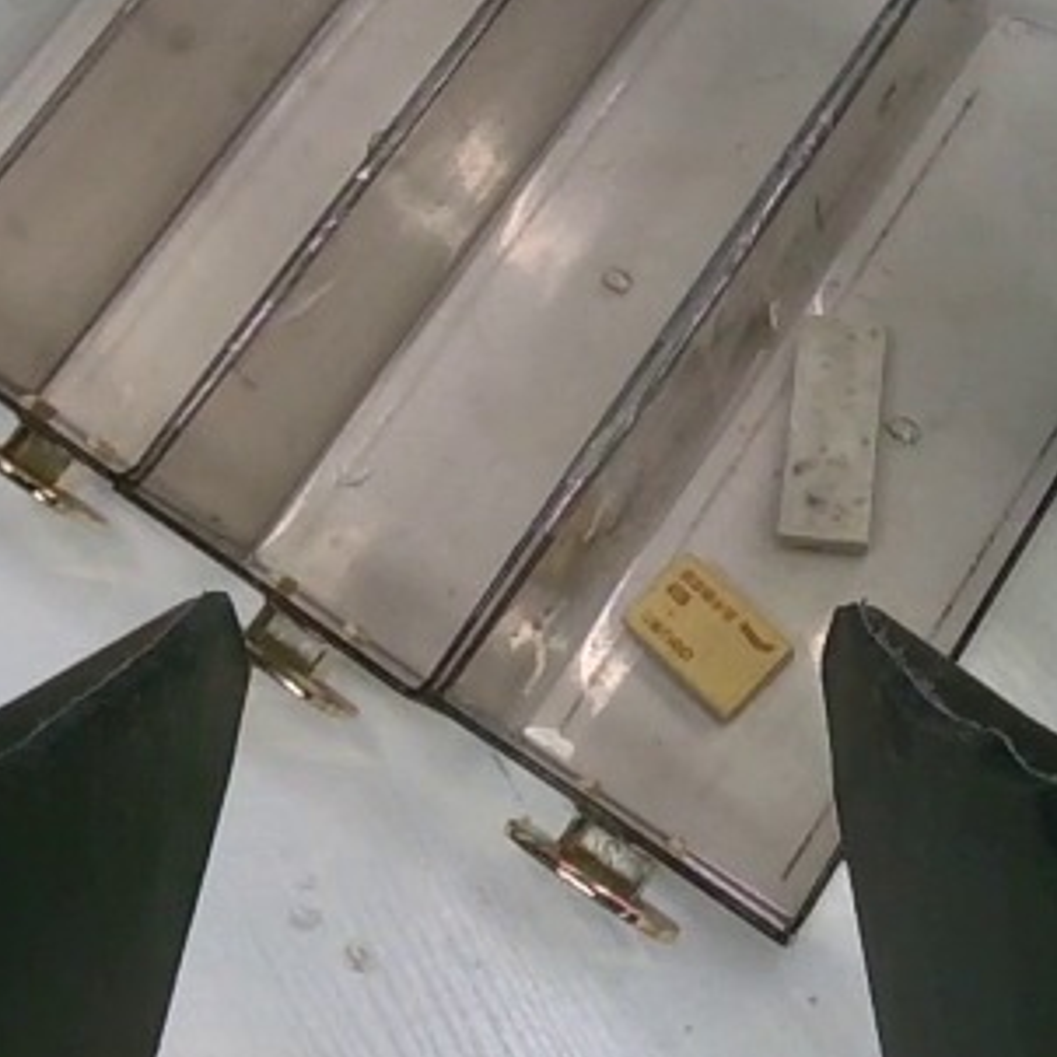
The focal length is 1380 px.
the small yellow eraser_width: 3cm.
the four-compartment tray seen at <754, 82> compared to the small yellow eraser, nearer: The small yellow eraser.
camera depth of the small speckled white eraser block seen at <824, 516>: 30cm.
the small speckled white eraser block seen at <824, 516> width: 2cm.
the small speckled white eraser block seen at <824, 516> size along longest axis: 5cm.
